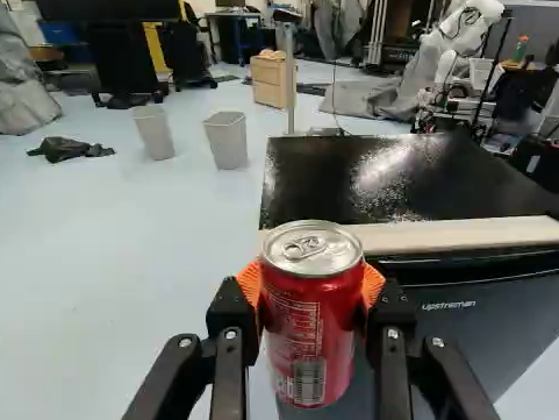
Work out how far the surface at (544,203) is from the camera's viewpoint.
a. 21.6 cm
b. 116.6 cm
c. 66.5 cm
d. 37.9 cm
d.

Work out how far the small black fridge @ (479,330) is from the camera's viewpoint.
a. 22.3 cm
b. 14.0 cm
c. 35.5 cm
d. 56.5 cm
c.

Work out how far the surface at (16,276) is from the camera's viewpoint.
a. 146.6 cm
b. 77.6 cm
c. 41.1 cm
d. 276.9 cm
a.

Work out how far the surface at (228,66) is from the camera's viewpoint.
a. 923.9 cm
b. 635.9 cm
b.

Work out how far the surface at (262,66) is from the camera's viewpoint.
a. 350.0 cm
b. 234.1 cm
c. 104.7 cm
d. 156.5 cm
a.

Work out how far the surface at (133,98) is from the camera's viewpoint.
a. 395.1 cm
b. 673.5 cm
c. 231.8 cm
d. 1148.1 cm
a.

